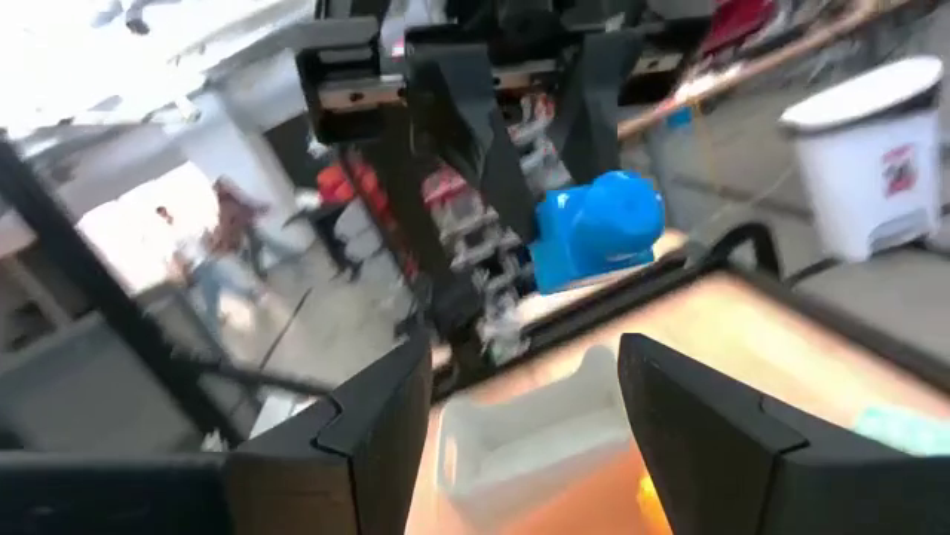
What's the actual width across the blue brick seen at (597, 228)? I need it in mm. 31
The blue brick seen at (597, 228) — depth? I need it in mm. 154
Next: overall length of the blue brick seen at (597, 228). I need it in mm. 52
